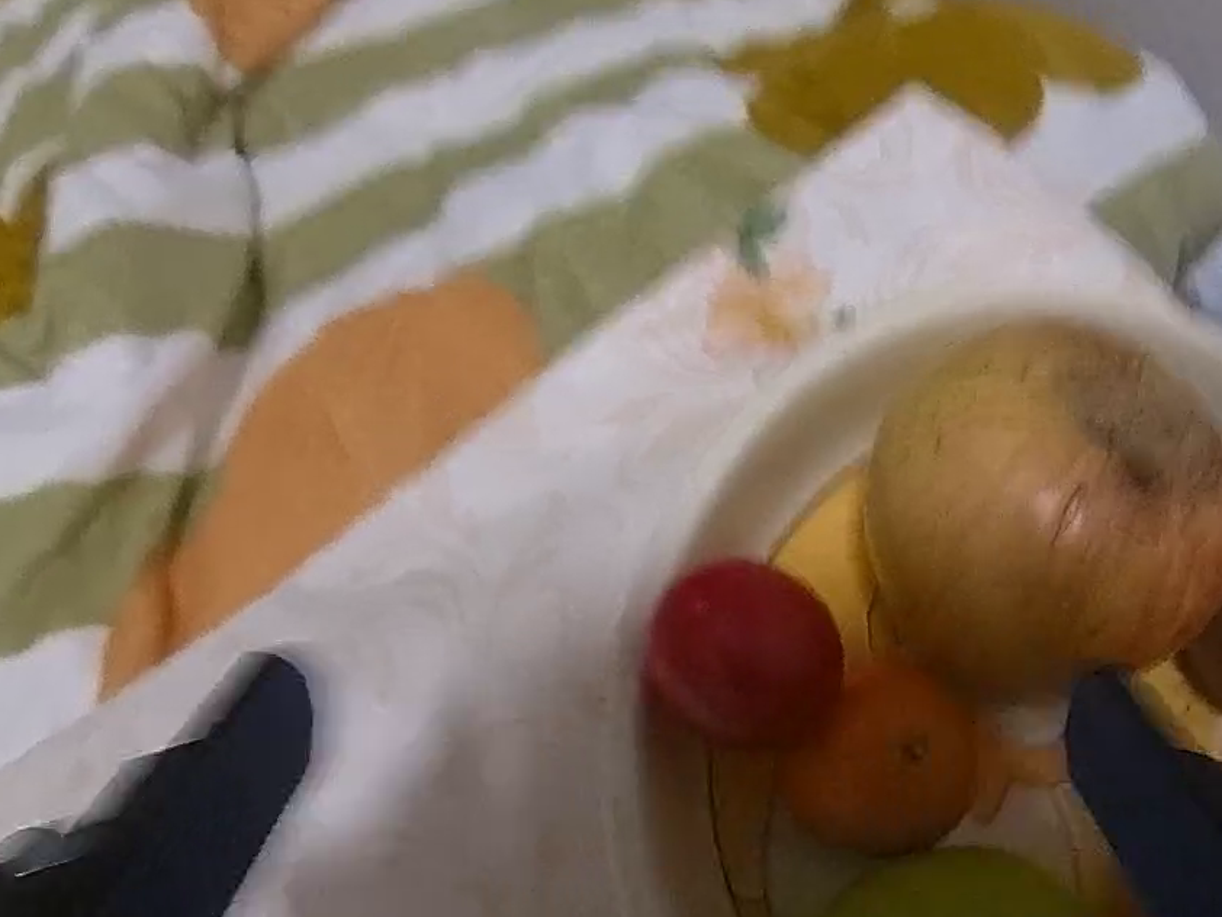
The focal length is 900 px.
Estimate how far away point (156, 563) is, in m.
0.327
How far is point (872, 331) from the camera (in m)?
0.180
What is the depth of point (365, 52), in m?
0.541
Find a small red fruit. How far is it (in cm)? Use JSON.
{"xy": [743, 656], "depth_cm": 12.9}
